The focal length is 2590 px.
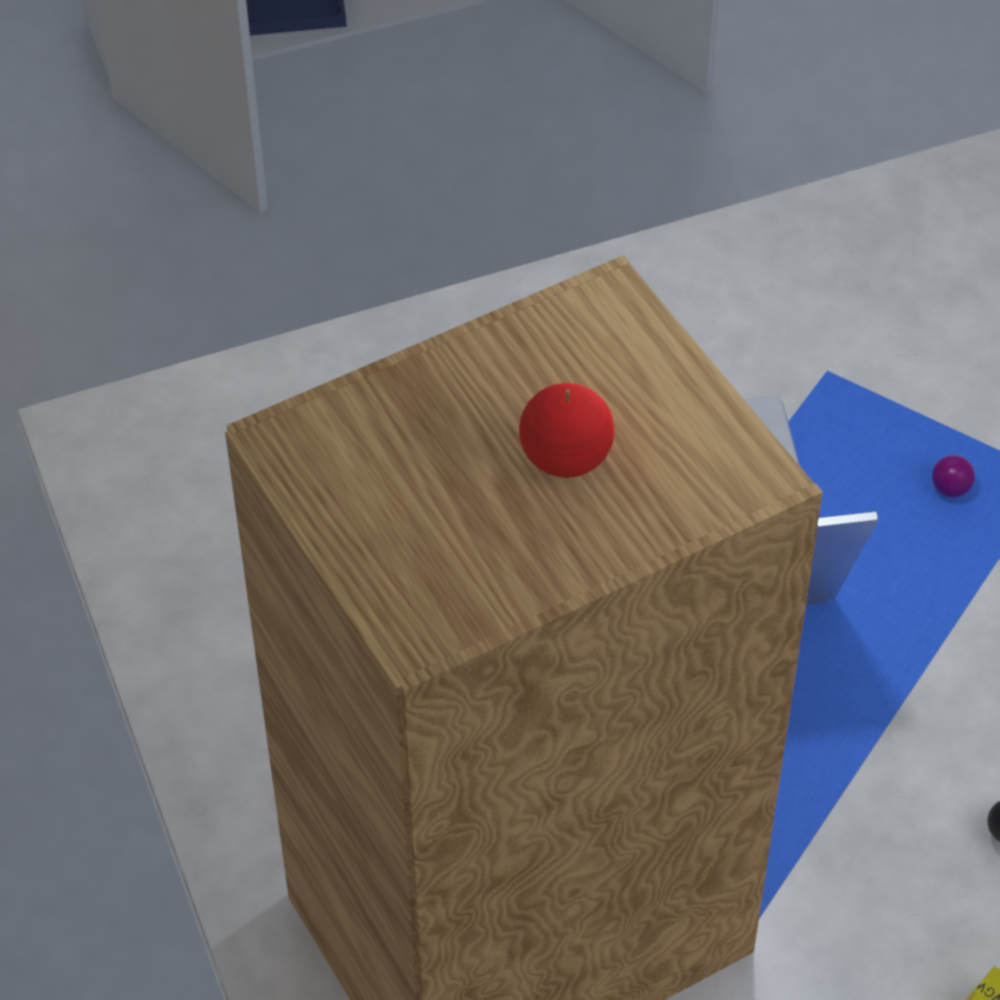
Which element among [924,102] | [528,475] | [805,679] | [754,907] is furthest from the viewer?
[924,102]

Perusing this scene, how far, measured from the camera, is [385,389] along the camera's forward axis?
1716 millimetres

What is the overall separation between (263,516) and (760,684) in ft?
1.22

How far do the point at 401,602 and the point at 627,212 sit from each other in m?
2.13

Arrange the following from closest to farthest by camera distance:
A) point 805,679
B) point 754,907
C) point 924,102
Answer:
1. point 754,907
2. point 805,679
3. point 924,102

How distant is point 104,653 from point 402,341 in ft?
1.50

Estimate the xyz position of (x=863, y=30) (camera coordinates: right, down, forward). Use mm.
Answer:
(549, -709, 3912)

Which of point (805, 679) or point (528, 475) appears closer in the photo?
point (528, 475)

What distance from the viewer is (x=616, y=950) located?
6.536ft

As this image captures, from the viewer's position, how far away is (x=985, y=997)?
2.07 meters

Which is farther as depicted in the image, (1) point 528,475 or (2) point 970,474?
(2) point 970,474

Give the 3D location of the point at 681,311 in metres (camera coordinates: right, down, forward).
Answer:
(0.181, -0.188, 2.583)

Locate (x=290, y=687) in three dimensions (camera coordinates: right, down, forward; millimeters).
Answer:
(-148, 133, 1831)

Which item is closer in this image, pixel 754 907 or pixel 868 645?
pixel 754 907

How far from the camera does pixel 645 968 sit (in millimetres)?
2045

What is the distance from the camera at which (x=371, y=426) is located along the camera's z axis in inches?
66.77

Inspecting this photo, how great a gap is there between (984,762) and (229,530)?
72.1 cm

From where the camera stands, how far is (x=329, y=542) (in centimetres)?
163.7

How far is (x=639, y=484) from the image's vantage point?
166.5 centimetres

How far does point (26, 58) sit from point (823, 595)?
1.99 metres

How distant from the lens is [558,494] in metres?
1.66

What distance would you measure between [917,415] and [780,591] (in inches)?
32.07

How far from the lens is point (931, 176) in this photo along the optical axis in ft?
8.86
